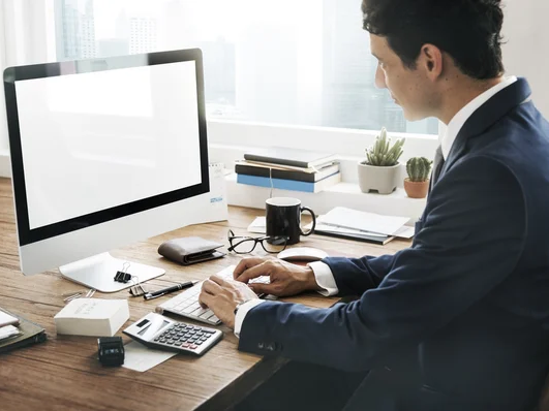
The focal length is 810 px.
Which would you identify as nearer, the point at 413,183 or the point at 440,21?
the point at 440,21

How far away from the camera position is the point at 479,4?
56.8 inches

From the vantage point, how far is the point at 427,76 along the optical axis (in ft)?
4.94

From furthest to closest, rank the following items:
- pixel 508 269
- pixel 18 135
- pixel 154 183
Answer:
1. pixel 154 183
2. pixel 18 135
3. pixel 508 269

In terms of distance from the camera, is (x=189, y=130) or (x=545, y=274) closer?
(x=545, y=274)

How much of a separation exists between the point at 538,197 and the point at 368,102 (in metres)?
1.41

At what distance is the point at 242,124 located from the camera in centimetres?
282

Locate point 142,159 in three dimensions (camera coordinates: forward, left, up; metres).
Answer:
(1.95, 0.32, 0.11)

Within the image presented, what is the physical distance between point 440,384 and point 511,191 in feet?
1.28

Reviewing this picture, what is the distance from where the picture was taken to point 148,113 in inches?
77.3

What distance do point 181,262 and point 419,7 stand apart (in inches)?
35.4

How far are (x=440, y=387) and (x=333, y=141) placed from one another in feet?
4.39

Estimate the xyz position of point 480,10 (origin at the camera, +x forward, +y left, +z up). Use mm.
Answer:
(1442, -366, 347)

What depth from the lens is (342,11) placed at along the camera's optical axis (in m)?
2.64

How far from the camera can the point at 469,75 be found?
1.48 m

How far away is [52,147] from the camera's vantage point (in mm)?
1732

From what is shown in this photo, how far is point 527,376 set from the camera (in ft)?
4.62

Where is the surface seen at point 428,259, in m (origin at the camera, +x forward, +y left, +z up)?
(1.36, -0.26, -0.09)

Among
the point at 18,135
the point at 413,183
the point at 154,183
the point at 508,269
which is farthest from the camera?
the point at 413,183

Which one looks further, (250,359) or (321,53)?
(321,53)

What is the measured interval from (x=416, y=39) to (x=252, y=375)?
67cm

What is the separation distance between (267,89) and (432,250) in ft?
5.12

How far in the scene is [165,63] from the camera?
78.0 inches
